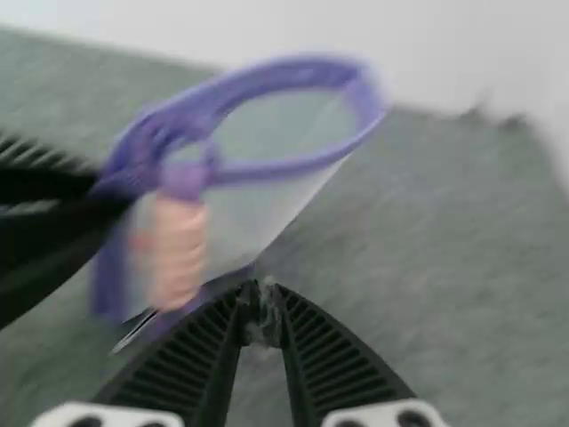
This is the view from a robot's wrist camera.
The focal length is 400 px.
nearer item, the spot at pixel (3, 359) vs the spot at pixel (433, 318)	The spot at pixel (3, 359).
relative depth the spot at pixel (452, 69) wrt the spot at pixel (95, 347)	0.287 m.
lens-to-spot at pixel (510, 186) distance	0.527 m.
